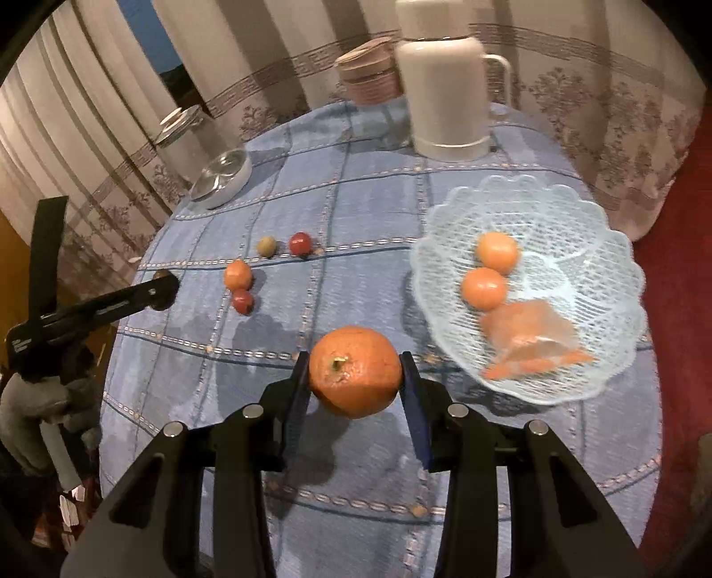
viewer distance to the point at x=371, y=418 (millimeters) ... 211
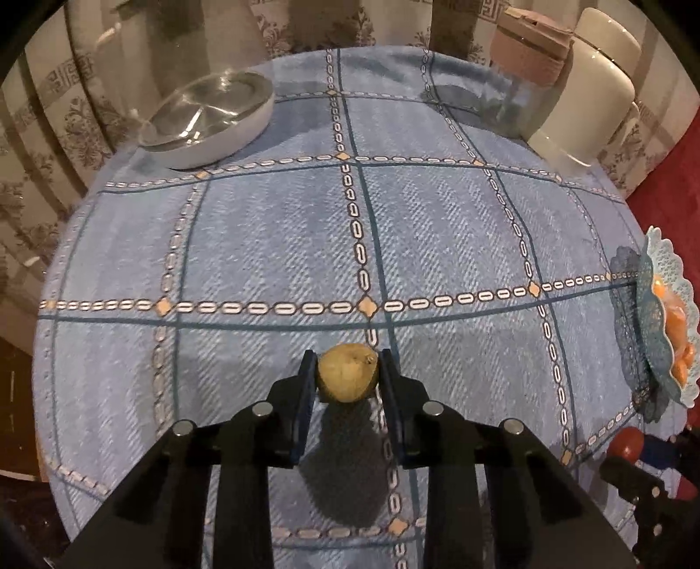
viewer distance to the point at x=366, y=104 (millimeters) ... 248
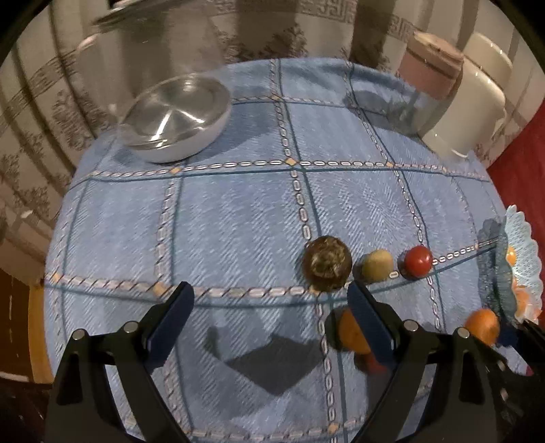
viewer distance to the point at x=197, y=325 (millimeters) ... 141
